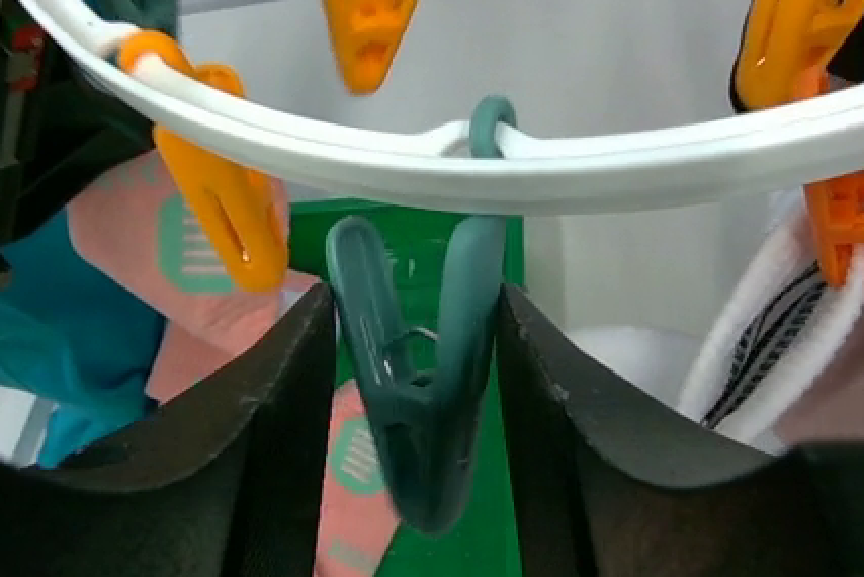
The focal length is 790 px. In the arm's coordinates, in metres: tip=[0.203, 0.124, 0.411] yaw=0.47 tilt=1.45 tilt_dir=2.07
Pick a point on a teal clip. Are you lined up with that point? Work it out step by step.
Teal clip: at (415, 418)
Going straight down, the gripper lands at: (410, 306)
Gap right in the picture ≈ -0.001 m
Gap up in the picture ≈ -0.019 m
Picture right, in the arm's axes = (cos(yaw), sin(yaw)) = (cos(0.47), sin(0.47)) = (0.892, 0.453)
Picture up, in the arm's axes = (-sin(yaw), cos(yaw)) = (-0.453, 0.892)
Move = gap right × picture right + gap up × picture up = -0.001 × (0.892, 0.453) + (-0.019) × (-0.453, 0.892) = (0.008, -0.017) m
Target = tip + move = (0.203, 0.124) + (0.008, -0.017) = (0.211, 0.107) m
Distance to move = √(0.008² + (-0.017)²) = 0.019 m
Lined up (within 0.02 m)? 0.019 < 0.02, so yes
